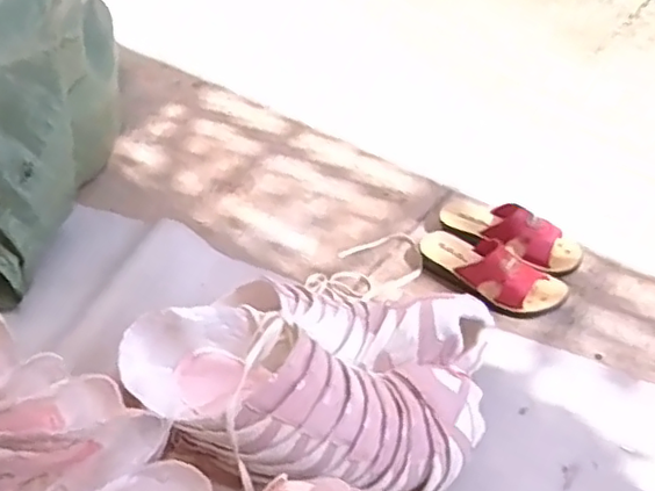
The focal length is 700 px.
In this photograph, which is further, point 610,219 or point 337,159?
point 610,219

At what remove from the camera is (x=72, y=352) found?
3.480ft

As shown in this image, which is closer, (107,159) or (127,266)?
(127,266)

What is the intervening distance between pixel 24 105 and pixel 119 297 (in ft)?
1.09

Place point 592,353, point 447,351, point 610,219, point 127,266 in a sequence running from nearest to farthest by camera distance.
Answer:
point 447,351, point 592,353, point 127,266, point 610,219

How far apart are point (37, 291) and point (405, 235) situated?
1.996 feet

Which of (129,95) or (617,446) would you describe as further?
(129,95)

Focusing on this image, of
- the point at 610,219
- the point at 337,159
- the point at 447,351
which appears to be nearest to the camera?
the point at 447,351

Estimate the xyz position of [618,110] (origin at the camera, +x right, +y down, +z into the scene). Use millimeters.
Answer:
(621, -287, 1480)

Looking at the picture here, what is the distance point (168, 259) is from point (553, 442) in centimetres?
62.9

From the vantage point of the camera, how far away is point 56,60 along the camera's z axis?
109.5cm

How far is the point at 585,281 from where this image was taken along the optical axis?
3.410ft

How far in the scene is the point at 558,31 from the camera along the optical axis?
1.61 meters

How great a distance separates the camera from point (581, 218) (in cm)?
150.3

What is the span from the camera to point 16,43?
46.67 inches

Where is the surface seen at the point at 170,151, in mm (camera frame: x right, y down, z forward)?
(-311, -186, 1393)

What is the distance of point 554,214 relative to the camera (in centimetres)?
153.1

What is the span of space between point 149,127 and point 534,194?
84.7 centimetres

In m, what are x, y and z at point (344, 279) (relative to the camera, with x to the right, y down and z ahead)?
(0.027, 0.053, 1.107)

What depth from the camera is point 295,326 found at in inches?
30.34

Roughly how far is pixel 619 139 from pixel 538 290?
25.22 inches

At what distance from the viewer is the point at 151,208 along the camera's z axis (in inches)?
50.56

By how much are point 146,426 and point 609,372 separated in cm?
59.5
